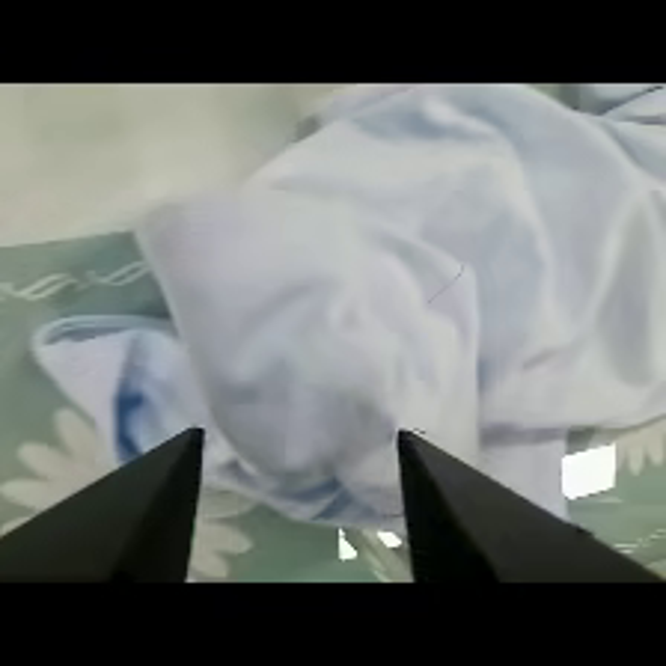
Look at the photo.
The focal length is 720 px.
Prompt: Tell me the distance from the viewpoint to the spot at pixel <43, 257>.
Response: Roughly 11.8 inches.

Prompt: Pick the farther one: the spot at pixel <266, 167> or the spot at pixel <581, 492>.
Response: The spot at pixel <581, 492>.

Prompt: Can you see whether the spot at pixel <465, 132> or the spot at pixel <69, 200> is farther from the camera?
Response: The spot at pixel <465, 132>.

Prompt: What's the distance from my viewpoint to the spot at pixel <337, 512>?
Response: Roughly 14.8 inches.

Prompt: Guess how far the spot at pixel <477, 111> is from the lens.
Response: Roughly 14.4 inches.

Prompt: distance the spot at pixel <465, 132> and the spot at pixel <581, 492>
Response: Roughly 9.2 inches.

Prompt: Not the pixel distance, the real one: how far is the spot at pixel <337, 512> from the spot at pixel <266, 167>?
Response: Roughly 7.1 inches.

